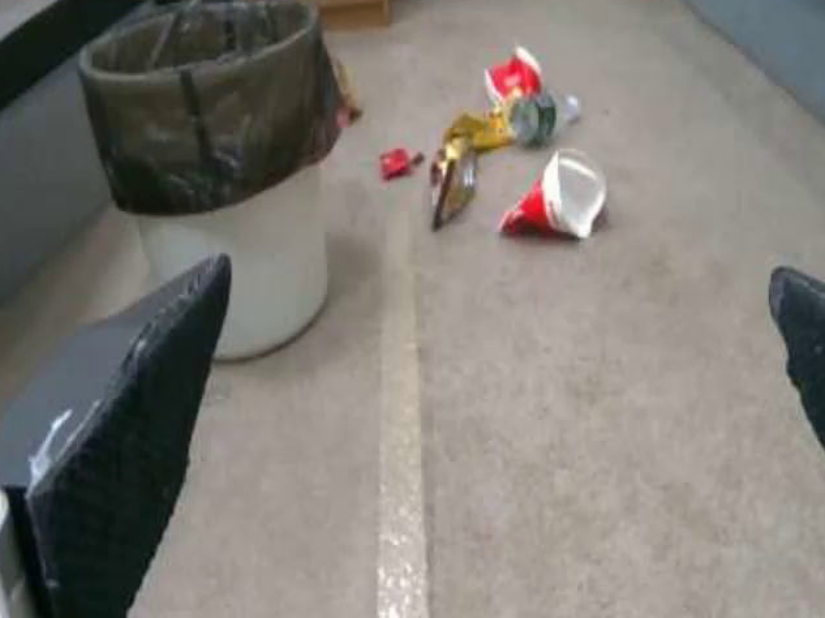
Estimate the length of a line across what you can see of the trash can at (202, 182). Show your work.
Physical size: about 22.4 cm
Edges: (118, 207), (332, 144)
Size in the image = sqrt((332 - 118)^2 + (207 - 144)^2) = 223 px
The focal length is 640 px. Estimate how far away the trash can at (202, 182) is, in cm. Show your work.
Depth = focal length * physical size / size in the image = 640 * 22.4 / 223 = 64.3 cm
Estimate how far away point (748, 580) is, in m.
0.467
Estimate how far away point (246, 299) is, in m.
0.685
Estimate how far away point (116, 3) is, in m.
1.153
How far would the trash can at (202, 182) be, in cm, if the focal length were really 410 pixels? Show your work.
Depth = focal length * physical size / size in the image = 410 * 22.4 / 223 = 41.2 cm
